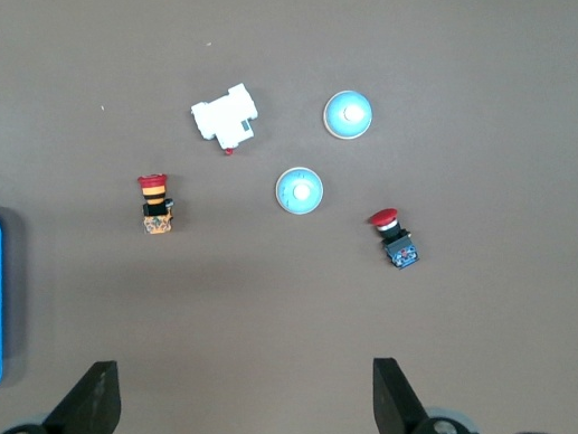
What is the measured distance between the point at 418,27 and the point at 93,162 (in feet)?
1.563

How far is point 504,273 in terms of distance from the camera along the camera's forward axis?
0.628 meters

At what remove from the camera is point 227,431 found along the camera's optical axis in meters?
0.640

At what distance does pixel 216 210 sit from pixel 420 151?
29.4 cm

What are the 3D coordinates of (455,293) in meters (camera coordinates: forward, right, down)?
(0.629, 0.239, 0.110)

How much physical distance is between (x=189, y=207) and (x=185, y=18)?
9.92 inches

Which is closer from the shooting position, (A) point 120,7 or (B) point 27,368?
(A) point 120,7

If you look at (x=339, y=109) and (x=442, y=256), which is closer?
(x=339, y=109)

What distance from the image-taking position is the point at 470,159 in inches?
23.81

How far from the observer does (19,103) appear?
1.853ft

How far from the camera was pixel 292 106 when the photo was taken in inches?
23.04

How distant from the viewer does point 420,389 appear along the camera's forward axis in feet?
2.117

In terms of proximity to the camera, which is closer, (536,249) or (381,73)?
(381,73)

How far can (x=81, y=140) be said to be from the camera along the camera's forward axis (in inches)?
22.64

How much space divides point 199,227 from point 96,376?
1.547 ft

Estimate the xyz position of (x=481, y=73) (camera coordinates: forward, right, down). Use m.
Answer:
(0.590, 0.261, -0.195)

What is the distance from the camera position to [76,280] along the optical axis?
0.599 m

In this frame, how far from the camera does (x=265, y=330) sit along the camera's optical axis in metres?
0.623

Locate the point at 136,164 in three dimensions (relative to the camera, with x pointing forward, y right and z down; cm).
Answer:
(58.3, -20.8, -7.1)

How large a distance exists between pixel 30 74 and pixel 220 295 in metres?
0.396

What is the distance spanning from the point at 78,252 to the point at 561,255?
68.5 cm
